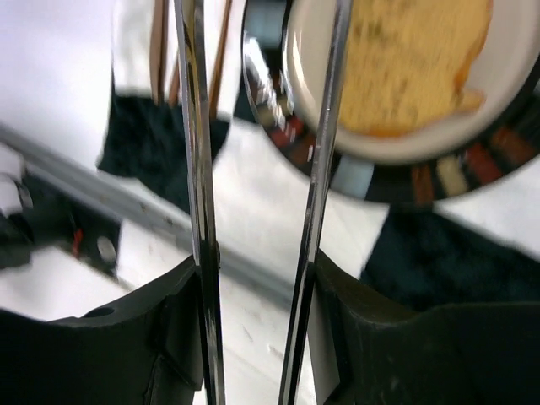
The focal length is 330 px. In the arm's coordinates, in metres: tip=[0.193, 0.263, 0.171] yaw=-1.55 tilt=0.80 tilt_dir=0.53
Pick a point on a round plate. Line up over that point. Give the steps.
Round plate: at (461, 153)
Where the gripper would land: (340, 198)
Offset right in the image: about 0.083 m
Offset up in the image: about 0.036 m
Image right, in the arm's axes = (cos(yaw), sin(yaw)) = (cos(-1.55), sin(-1.55)) = (0.021, -1.000)
Image up, in the arm's axes = (-sin(yaw), cos(yaw)) = (1.000, 0.021)
Move = offset right * image right + offset up * image up = 0.083 * (0.021, -1.000) + 0.036 * (1.000, 0.021) = (0.038, -0.082) m
Target = tip + move = (0.193, 0.263) + (0.038, -0.082) = (0.231, 0.181) m
Distance to move = sqrt(0.038^2 + (-0.082)^2) = 0.090 m
Already lined up (within 0.02 m)? 0.090 >= 0.02, so no
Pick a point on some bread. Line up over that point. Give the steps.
Bread: at (413, 50)
Where the gripper would land: (340, 198)
Offset right in the image: about 0.050 m
Offset up in the image: about 0.099 m
Image right, in the arm's axes = (cos(yaw), sin(yaw)) = (cos(-1.55), sin(-1.55)) = (0.021, -1.000)
Image up, in the arm's axes = (-sin(yaw), cos(yaw)) = (1.000, 0.021)
Move = offset right * image right + offset up * image up = 0.050 * (0.021, -1.000) + 0.099 * (1.000, 0.021) = (0.100, -0.048) m
Target = tip + move = (0.193, 0.263) + (0.100, -0.048) = (0.293, 0.215) m
Distance to move = sqrt(0.100^2 + (-0.048)^2) = 0.111 m
Already lined up (within 0.02 m)? 0.111 >= 0.02, so no
